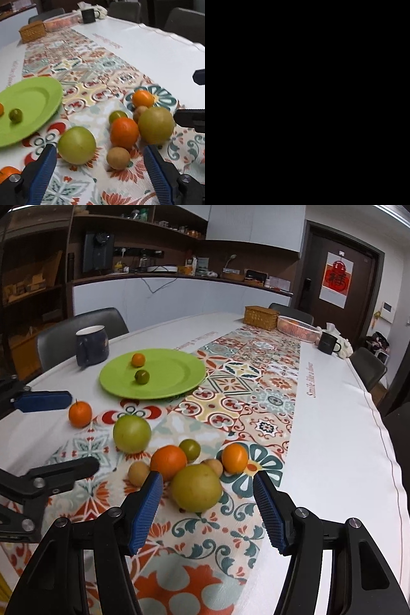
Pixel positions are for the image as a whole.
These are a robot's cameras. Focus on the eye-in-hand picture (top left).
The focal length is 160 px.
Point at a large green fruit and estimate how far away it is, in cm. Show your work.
Location: (76, 145)
Edges: (64, 132), (91, 159)
Size in the image = sqrt((91 - 64)^2 + (159 - 132)^2) = 38 px
Real size ≈ 4.7 cm
Depth = focal length * real size / size in the image = 160 * 4.7 / 38 = 19.8 cm
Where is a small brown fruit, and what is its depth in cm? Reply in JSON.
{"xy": [118, 158], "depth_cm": 17.9}
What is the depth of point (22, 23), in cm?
162.2
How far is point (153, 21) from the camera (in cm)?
185.6
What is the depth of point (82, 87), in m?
0.348
